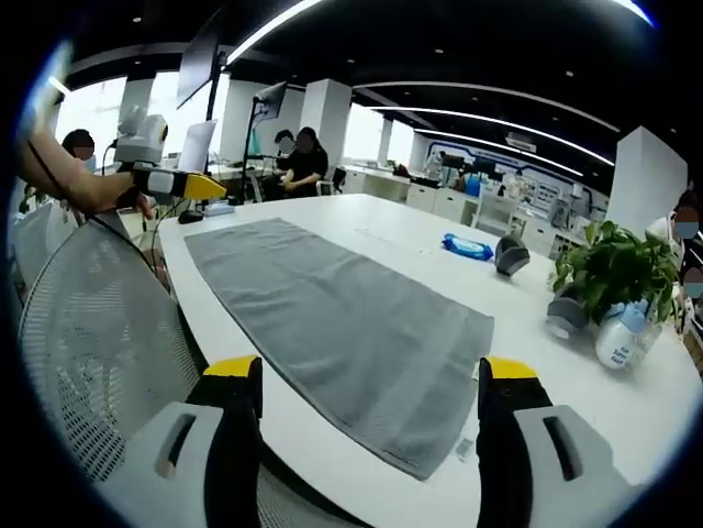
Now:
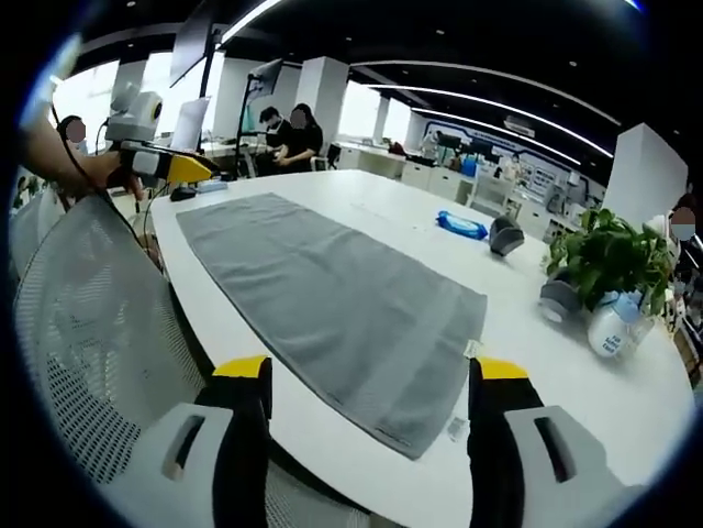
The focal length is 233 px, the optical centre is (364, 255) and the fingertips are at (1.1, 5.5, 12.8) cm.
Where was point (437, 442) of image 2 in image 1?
[446, 463]
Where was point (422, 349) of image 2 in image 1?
[429, 372]
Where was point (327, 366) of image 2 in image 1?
[335, 391]
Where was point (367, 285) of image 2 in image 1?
[374, 310]
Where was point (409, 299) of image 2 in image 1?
[415, 323]
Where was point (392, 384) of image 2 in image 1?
[400, 407]
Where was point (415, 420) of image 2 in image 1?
[424, 442]
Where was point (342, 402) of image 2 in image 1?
[350, 425]
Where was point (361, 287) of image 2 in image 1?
[368, 312]
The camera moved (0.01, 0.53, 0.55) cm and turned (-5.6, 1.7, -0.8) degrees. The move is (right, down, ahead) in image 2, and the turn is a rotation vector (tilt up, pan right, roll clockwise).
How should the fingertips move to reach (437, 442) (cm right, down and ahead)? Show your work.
Same point in image 1: (446, 463)
Lens distortion: too large to triangulate
Depth by eye ~ 16.6 cm
Right of the camera ~ 7.2 cm
Down from the camera ~ 18.6 cm
From the fingertips = (right, down, depth) - fingertips = (7.2, 18.6, 16.6) - (1.1, 5.5, 12.8) = (6.1, 13.1, 3.8) cm
Would closing now pinch that exact spot? no
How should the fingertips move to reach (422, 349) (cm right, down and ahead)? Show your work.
Same point in image 1: (429, 372)
Lens distortion: too large to triangulate
Depth by eye ~ 27.8 cm
Right of the camera ~ 7.4 cm
Down from the camera ~ 12.1 cm
From the fingertips = (right, down, depth) - fingertips = (7.4, 12.1, 27.8) - (1.1, 5.5, 12.8) = (6.3, 6.6, 15.0) cm
Would closing now pinch that exact spot? no
